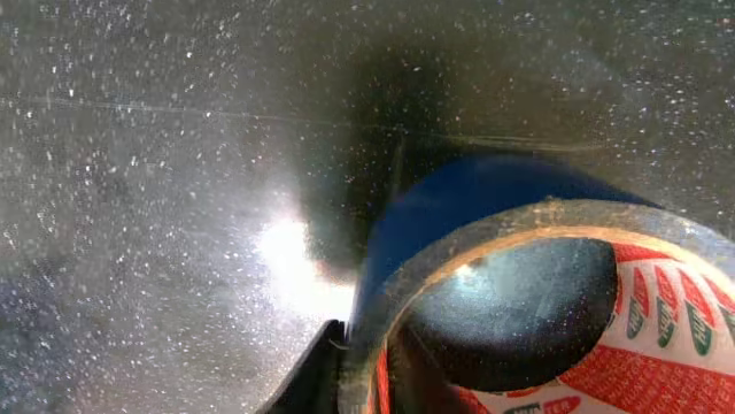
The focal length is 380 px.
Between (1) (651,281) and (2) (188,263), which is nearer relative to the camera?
(1) (651,281)

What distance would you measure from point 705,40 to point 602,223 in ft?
0.256

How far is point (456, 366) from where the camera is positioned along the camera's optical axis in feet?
0.415

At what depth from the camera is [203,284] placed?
0.136m

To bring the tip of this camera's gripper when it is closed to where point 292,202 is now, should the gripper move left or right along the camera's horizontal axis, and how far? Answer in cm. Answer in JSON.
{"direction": "left", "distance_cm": 2.5}

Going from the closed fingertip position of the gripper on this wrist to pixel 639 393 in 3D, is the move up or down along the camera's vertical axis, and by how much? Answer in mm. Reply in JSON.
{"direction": "down", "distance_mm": 18}

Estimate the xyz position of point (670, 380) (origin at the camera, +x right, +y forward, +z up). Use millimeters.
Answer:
(76, 93, -42)

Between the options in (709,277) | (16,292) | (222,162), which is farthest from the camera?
(16,292)

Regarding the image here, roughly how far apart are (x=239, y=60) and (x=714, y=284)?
12.9 centimetres

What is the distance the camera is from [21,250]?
0.456 ft

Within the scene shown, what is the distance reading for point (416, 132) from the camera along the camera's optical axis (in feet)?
0.380

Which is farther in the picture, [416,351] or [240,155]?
[240,155]

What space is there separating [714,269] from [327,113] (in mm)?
98

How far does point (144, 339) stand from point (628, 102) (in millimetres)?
184

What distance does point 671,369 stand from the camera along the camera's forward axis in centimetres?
9.4

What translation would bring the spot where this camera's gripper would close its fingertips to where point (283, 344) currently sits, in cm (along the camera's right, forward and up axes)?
(-3.1, 4.1, -1.9)

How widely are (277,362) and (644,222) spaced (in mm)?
125

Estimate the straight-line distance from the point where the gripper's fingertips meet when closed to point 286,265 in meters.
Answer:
0.044

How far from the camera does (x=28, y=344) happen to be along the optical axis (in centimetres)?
15.0

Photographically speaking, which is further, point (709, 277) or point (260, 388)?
point (260, 388)

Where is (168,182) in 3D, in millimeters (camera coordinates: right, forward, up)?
(-67, 127, 10)

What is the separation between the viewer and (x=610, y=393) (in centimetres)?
10.6

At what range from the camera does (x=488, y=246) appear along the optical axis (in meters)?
0.068

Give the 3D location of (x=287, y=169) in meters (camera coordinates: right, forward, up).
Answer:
(-0.025, 0.123, 0.013)

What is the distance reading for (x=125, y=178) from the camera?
0.128 m

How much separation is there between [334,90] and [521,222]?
0.072 m

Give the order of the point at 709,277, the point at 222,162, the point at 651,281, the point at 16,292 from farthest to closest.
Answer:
the point at 16,292, the point at 222,162, the point at 651,281, the point at 709,277
